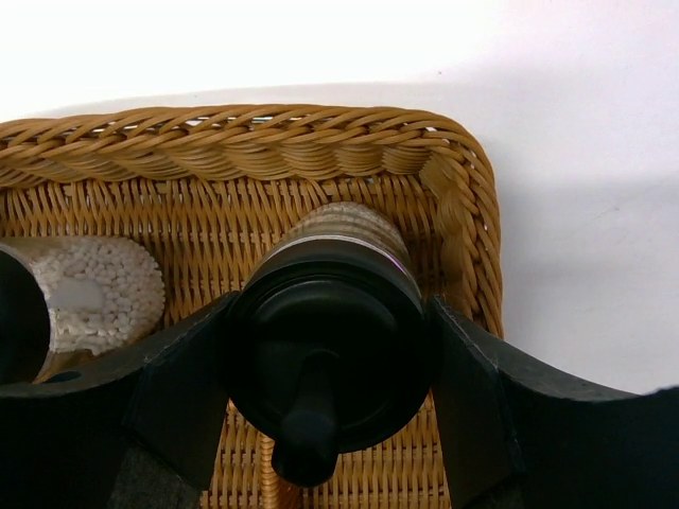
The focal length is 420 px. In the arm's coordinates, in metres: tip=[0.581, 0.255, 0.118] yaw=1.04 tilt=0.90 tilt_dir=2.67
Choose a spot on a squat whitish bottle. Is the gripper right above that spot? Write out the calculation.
Squat whitish bottle: at (119, 281)
Going straight down, the gripper lands at: (333, 303)
Gap right in the image ≈ -0.106 m
Gap up in the image ≈ 0.005 m
Image right, in the arm's axes = (cos(yaw), sin(yaw)) = (cos(1.04), sin(1.04)) = (0.506, 0.862)
Image up, in the arm's axes = (-sin(yaw), cos(yaw)) = (-0.862, 0.506)
Move = gap right × image right + gap up × image up = -0.106 × (0.506, 0.862) + 0.005 × (-0.862, 0.506) = (-0.058, -0.089) m
New position = tip + move = (0.581, 0.255) + (-0.058, -0.089) = (0.523, 0.166) m
Length of the move = √((-0.058)² + (-0.089)²) = 0.106 m
Lined up (within 0.02 m)? 0.106 ≥ 0.02, so no
